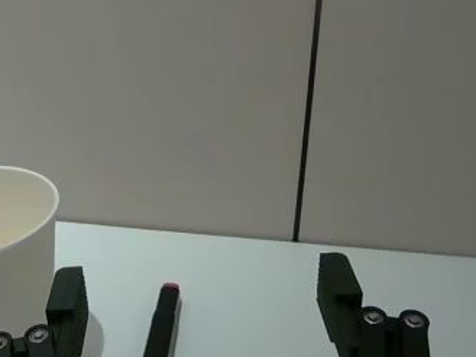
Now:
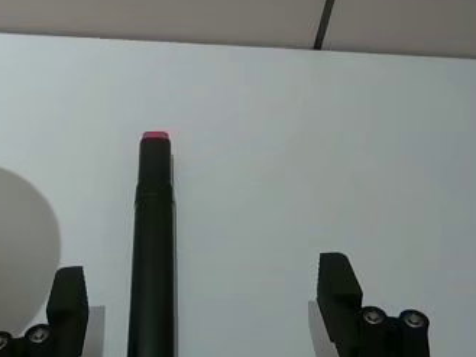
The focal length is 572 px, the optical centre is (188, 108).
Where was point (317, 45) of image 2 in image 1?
[295, 238]
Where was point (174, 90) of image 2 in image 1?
[189, 262]
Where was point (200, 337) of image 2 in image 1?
out of view
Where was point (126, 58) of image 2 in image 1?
[161, 240]
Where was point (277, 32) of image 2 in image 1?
[265, 227]
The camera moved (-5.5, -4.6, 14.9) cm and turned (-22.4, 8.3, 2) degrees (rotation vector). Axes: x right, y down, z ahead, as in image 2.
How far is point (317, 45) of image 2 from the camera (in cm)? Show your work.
Match in image 1: (295, 238)
Lens distortion: small
With the camera's turn undone = (295, 238) rotated by (22.4, -8.3, -2) degrees = (210, 8)
Shift in x = 210 - 317 = -107 px
Pixels from centre = 210 - 188 = 22 px
Depth = (focal length * move right - pixels from centre * move ahead) / shift = (572 * (-5.5) - 22 * 14.9) / (-107) = (-3146 - 327.8) / (-107) = -3473.8 / (-107) = 32.5 cm
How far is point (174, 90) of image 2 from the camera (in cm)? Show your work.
Match in image 1: (189, 262)
Lens distortion: small
With the camera's turn undone = (189, 262) rotated by (22.4, -8.3, -2) degrees = (107, 36)
Shift in x = 107 - 174 = -67 px
Pixels from centre = 107 - 188 = -81 px
Depth = (focal length * move right - pixels from centre * move ahead) / shift = (572 * (-5.5) - (-81) * 14.9) / (-67) = (-3146 - (-1206.9)) / (-67) = -1939.1 / (-67) = 28.9 cm
